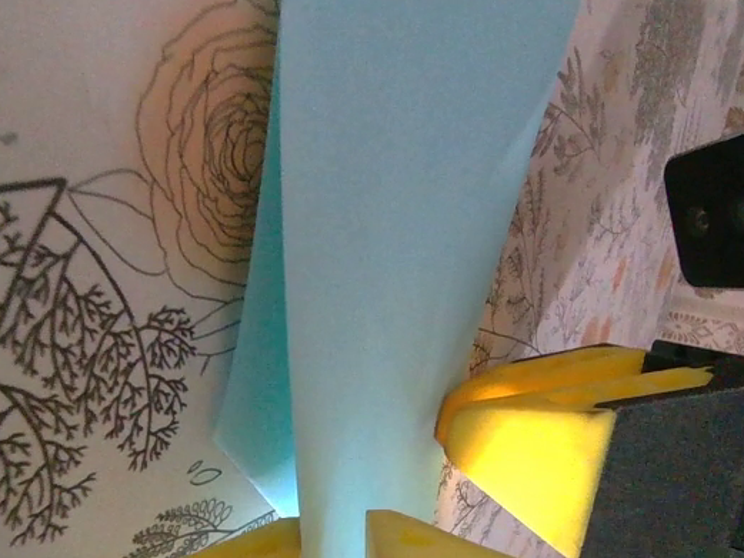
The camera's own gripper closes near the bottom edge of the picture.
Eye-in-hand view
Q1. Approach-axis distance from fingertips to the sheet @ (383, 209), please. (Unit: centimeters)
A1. around 3.7 cm

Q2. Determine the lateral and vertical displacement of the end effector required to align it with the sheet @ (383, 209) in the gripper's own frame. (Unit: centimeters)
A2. right by 0.8 cm and up by 4.7 cm

